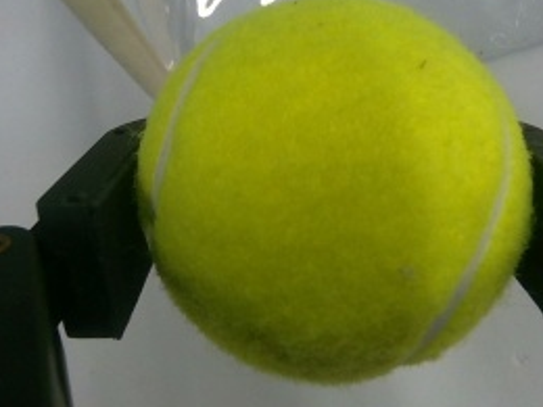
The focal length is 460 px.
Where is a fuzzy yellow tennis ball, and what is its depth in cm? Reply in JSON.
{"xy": [331, 182], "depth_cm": 6.8}
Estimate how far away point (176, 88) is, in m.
0.079
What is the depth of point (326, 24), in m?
0.077
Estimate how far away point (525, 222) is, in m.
0.078
